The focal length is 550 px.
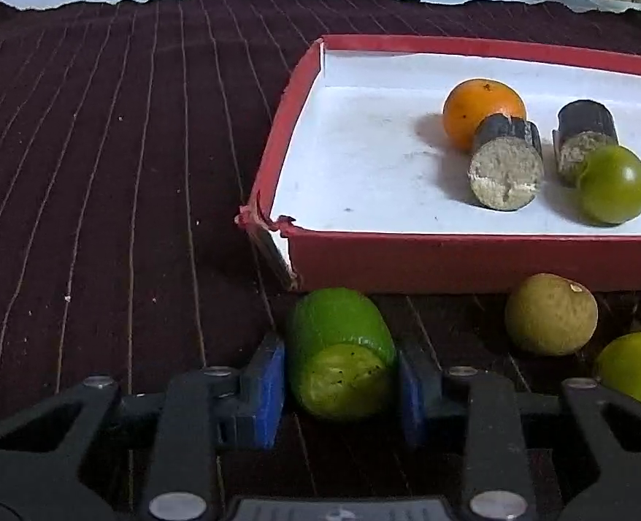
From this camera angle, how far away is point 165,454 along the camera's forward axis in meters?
0.08

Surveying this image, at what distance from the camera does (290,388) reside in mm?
155

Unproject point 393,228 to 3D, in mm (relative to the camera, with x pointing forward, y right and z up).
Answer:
(225, 30, 13)

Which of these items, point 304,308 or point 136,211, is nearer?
point 304,308

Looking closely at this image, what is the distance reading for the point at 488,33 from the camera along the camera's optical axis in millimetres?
442

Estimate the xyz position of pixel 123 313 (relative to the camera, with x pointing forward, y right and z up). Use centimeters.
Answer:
(19.1, -7.2, -2.0)

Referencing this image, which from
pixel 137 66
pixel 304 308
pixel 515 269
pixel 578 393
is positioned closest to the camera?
pixel 578 393

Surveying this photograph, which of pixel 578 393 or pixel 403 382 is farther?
pixel 403 382

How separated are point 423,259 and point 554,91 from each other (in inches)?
8.57

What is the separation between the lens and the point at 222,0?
0.54 m

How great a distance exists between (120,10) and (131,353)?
0.51 m

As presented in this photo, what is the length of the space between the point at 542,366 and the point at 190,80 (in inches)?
11.77

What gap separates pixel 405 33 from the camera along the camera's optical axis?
0.43 metres

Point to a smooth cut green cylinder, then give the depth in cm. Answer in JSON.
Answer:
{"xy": [343, 362], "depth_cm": 13.6}

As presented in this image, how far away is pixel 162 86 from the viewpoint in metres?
0.35

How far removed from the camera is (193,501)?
6.5 centimetres

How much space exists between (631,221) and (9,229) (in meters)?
0.29

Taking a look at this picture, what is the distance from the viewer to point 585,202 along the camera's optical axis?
217 mm
